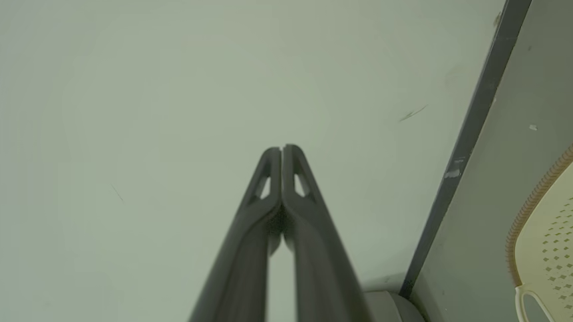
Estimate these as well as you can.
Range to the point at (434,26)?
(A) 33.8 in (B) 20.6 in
B
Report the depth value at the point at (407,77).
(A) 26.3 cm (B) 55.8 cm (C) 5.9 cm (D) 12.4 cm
B
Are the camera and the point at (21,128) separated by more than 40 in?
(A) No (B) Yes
A
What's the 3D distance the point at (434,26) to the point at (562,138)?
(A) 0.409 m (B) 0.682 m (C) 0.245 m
C
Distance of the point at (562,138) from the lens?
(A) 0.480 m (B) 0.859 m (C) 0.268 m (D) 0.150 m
A
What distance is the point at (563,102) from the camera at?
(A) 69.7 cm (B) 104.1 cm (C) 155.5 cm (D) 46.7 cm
D
